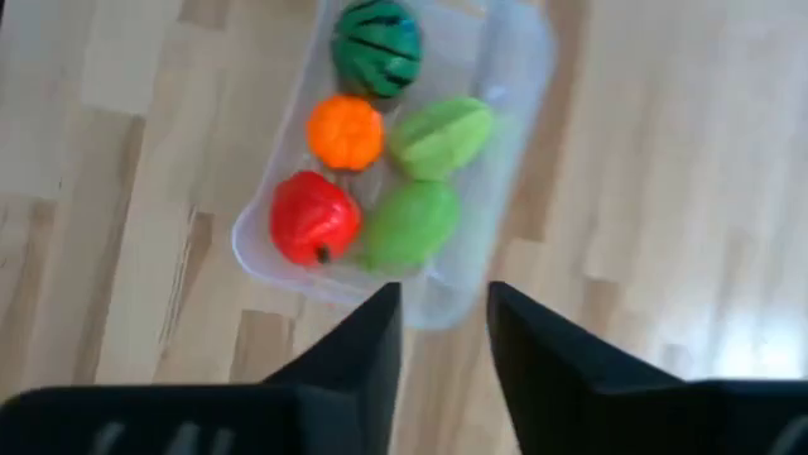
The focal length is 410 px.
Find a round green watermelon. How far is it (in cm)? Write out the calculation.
Pixel: (376, 37)
Opposite edges: (332, 49), (421, 49)
Size in pixels = 421 - 332 = 89 px
Physical size ≈ 5.5 cm
Distance from the camera = focal length × physical size / size in pixels = 410 × 5.5 / 89 = 25.3 cm
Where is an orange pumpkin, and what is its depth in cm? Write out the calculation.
Pixel: (346, 125)
Opposite edges: (308, 132), (383, 132)
Size in pixels = 383 - 308 = 75 px
Physical size ≈ 4.7 cm
Distance from the camera = focal length × physical size / size in pixels = 410 × 4.7 / 75 = 25.7 cm
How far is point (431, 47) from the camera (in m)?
0.300
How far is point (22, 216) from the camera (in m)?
0.264
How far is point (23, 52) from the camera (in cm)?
25.8
